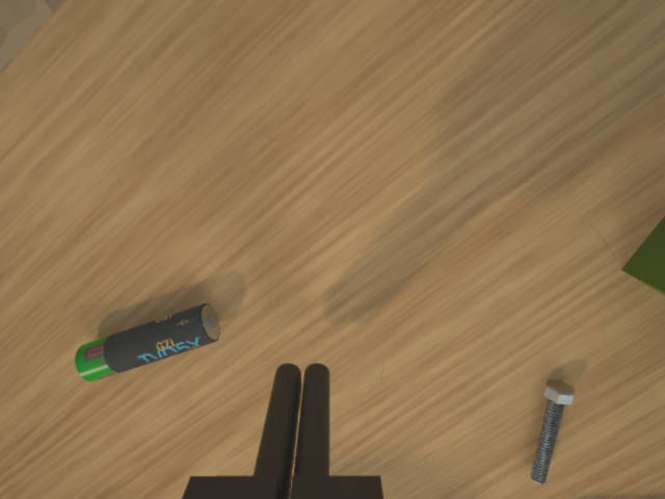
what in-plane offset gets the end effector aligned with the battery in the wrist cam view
left by 5.4cm, then up by 1.1cm

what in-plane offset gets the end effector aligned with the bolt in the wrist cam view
right by 9.4cm, then down by 2.8cm

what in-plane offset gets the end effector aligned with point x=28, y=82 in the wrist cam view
left by 8.7cm, then up by 9.6cm

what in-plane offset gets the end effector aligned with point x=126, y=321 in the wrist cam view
left by 6.8cm, then up by 1.2cm

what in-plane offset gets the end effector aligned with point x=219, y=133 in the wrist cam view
left by 2.7cm, then up by 8.1cm

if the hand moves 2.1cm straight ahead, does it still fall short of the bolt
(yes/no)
no

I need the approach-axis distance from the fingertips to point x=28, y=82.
2.0cm

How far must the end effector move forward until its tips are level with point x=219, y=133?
1.9cm

